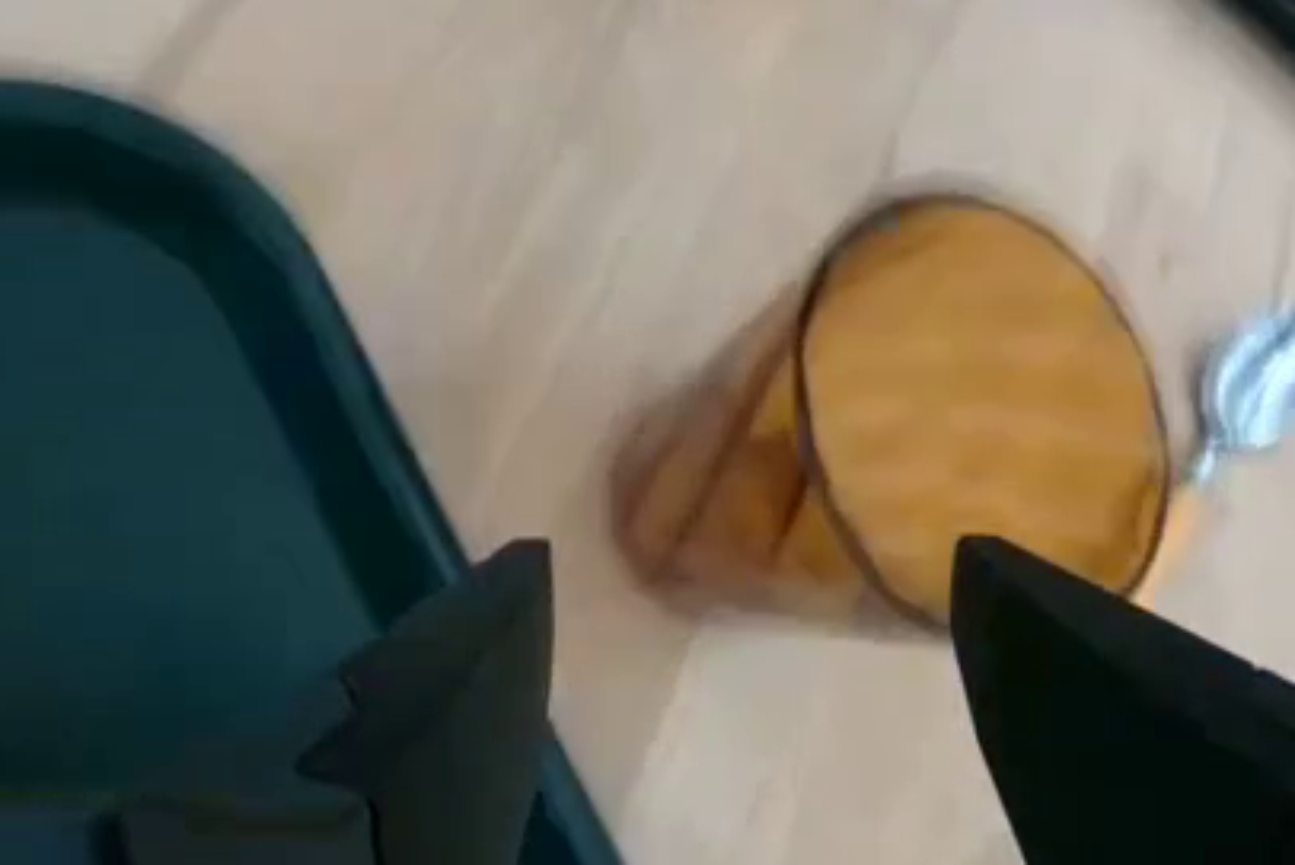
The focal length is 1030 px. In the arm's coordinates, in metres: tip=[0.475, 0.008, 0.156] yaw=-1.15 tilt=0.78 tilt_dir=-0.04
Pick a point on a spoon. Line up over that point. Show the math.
Spoon: pixel (1258, 381)
Going straight down, the gripper lands at: (434, 664)
Gap right in the image: about 0.283 m
Gap up in the image: about 0.104 m
Image right, in the arm's axes = (cos(yaw), sin(yaw)) = (cos(-1.15), sin(-1.15)) = (0.408, -0.913)
Image up, in the arm's axes = (-sin(yaw), cos(yaw)) = (0.913, 0.408)
Move = gap right * image right + gap up * image up = 0.283 * (0.408, -0.913) + 0.104 * (0.913, 0.408) = (0.210, -0.216) m
Goal = tip + move = (0.475, 0.008) + (0.210, -0.216) = (0.685, -0.208) m
Distance to move = sqrt(0.210^2 + (-0.216)^2) = 0.301 m
Lined up to begin with (within 0.02 m)? 0.301 >= 0.02, so no
